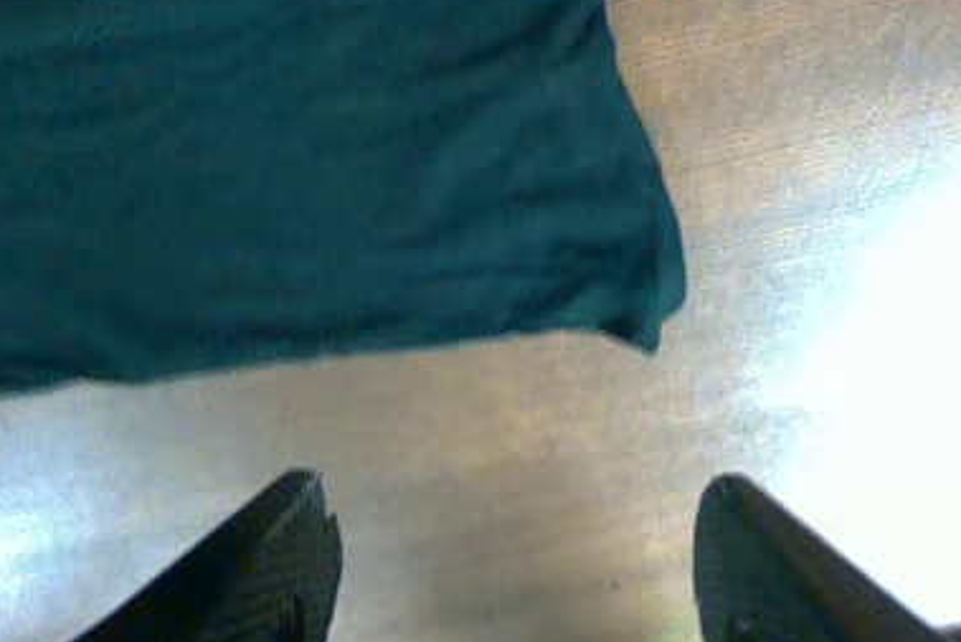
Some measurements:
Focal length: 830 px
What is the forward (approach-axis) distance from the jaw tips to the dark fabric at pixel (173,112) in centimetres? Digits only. 26.6
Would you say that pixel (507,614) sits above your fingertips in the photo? no
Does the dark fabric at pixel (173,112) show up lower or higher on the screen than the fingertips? higher
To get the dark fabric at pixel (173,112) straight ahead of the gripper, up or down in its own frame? down
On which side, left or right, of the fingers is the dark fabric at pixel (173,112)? left
